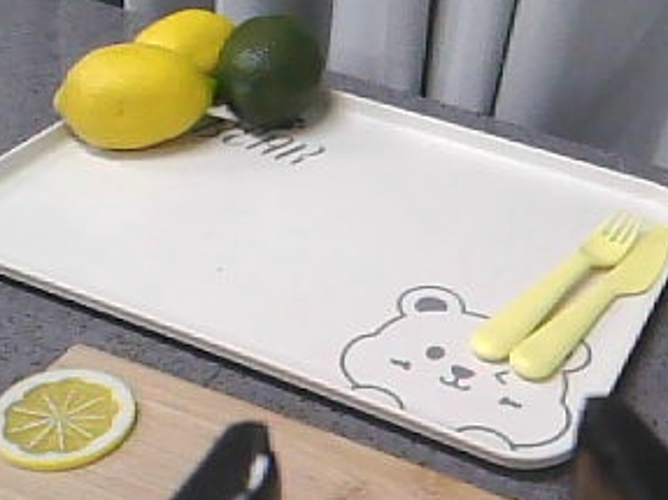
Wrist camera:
Q: The spot at [415, 105] or the spot at [201, 187], which one's closer?
A: the spot at [201, 187]
Q: The spot at [636, 310] or the spot at [338, 91], which one's closer?
A: the spot at [636, 310]
Q: The spot at [452, 350] or the spot at [122, 463], which one's closer?
A: the spot at [122, 463]
Q: What is the depth value of the spot at [415, 50]?
A: ~791 mm
Q: Give me the direct distance from the spot at [122, 463] to the spot at [201, 187].
A: ~237 mm
